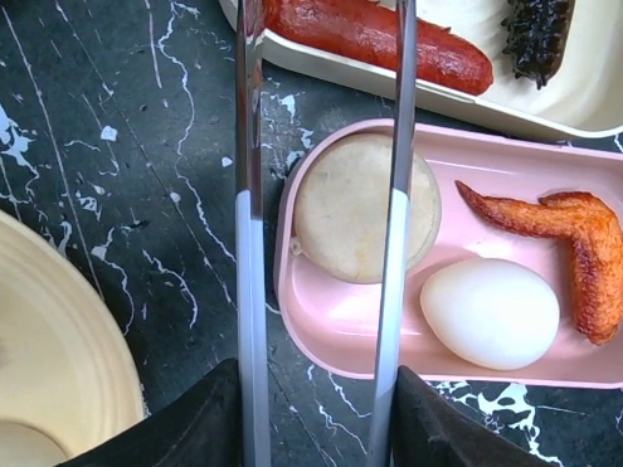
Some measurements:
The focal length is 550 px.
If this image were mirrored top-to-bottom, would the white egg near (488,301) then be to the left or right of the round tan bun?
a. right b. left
a. right
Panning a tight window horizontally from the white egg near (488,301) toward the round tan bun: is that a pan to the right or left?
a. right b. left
b. left
